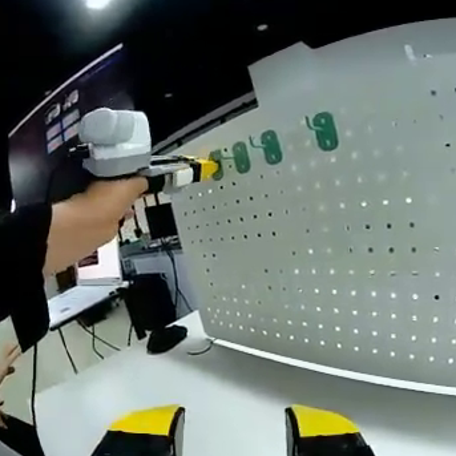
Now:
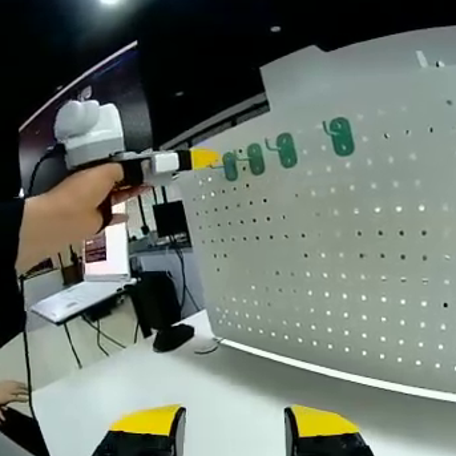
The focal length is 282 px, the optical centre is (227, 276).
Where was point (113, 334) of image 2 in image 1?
[108, 337]
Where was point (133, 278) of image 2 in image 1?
[125, 281]
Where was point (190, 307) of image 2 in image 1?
[183, 308]
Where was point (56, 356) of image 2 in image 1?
[51, 361]
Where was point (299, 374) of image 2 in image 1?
[292, 371]
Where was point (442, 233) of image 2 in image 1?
[430, 225]
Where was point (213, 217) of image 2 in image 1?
[201, 217]
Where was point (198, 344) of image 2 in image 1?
[191, 345]
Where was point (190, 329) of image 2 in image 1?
[183, 329]
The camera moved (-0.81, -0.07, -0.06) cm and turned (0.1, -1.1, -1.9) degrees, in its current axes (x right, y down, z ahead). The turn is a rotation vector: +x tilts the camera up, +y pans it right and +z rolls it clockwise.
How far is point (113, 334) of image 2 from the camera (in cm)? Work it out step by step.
Match in image 1: (108, 337)
Lens distortion: too large to triangulate
Depth ≈ 290.0 cm
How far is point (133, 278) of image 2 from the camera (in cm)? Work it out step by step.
Match in image 1: (125, 281)
Lens distortion: small
Corrected for the turn = (125, 281) rotated by (-0.1, 1.1, 1.9) degrees = (131, 278)
Disparity in x = 131 - 133 = -2 px, too small to triangulate
Depth ≈ 75.3 cm
